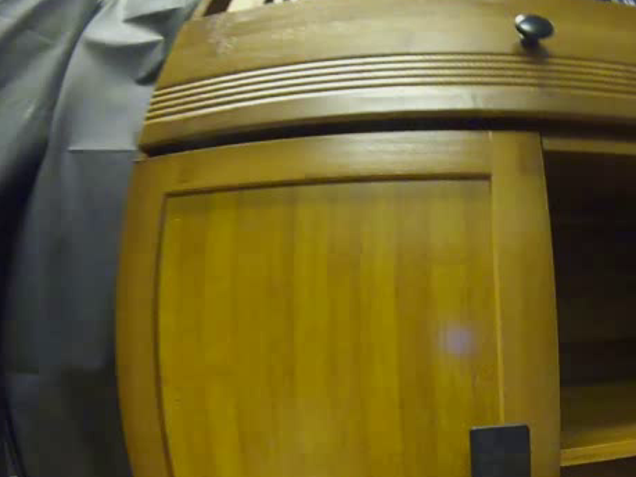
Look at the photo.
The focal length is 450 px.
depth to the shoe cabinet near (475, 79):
24.7 centimeters.
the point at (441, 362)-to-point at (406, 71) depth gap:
4.9 centimeters.
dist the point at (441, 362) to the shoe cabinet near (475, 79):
19.2 centimeters.
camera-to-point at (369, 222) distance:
24.0 centimeters.
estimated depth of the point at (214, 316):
24.8 centimeters.
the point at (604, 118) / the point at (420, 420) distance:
23.1 centimeters.
